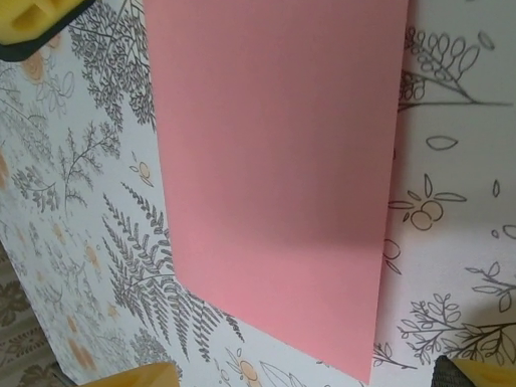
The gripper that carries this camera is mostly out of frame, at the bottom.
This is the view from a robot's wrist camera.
pointing at the sheet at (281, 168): required horizontal and vertical move
(Unit: inches)
You'd go 0.3 in left and 1.5 in up.
Tell me whether the jaws would still fall short of the sheet once pushed 3 in along their axis.
No
